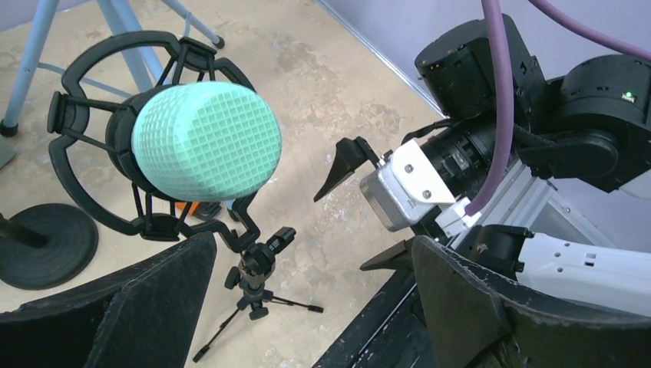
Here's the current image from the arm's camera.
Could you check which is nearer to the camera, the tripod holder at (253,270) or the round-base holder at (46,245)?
That's the tripod holder.
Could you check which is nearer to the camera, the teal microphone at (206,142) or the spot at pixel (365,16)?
That's the teal microphone at (206,142).
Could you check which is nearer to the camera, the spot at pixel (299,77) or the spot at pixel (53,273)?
That's the spot at pixel (53,273).
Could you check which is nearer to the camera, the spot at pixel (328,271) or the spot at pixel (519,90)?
That's the spot at pixel (519,90).
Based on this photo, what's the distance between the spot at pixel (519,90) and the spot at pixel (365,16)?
Close to 57.7 centimetres.
